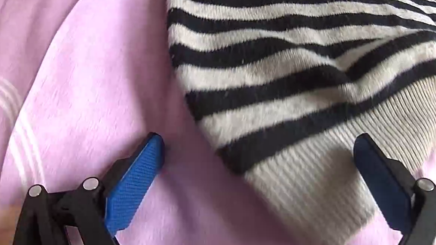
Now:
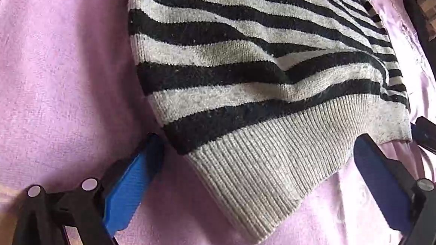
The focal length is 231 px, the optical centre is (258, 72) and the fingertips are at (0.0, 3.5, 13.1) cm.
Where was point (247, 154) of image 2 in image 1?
[312, 166]
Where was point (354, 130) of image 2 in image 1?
[433, 118]
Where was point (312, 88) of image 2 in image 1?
[376, 82]
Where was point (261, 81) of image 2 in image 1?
[320, 87]
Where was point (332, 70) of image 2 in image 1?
[395, 58]
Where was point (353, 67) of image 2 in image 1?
[417, 50]
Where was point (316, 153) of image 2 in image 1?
[392, 152]
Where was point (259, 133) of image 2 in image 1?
[325, 143]
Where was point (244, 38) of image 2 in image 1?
[294, 47]
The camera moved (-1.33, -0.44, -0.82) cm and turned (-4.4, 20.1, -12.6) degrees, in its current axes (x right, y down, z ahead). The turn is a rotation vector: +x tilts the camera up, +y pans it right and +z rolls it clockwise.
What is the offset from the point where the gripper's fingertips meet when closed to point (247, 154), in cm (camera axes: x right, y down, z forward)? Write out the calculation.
In image 1: (312, 166)
Lens distortion: noticeable, but triangulation still works here
With the camera's turn undone = (312, 166) rotated by (4.4, -20.1, 12.6) degrees = (211, 146)
Disparity in x = 211 - 247 = -36 px
Pixels from centre = 211 - 258 = -47 px
Depth = (focal length · move right - pixels from centre · move ahead) / disparity = (231 · (-1.33) - (-47) · (-0.82)) / (-36) = (-307.23 - 38.54) / (-36) = -345.77 / (-36) = 9.6 cm
Right of the camera ≈ -0.5 cm
Down from the camera ≈ 3.6 cm
From the fingertips = (right, down, depth) - fingertips = (-0.5, 3.6, 9.6) - (0.0, 3.5, 13.1) = (-0.5, 0.1, -3.5) cm
Between the fingers? maybe
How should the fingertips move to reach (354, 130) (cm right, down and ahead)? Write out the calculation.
In image 1: (433, 118)
Lens distortion: too large to triangulate
Estimated depth ≈ 16.9 cm
Right of the camera ≈ 7.6 cm
Down from the camera ≈ 4.7 cm
From the fingertips = (right, down, depth) - fingertips = (7.6, 4.7, 16.9) - (0.0, 3.5, 13.1) = (7.6, 1.2, 3.8) cm
Between the fingers? no
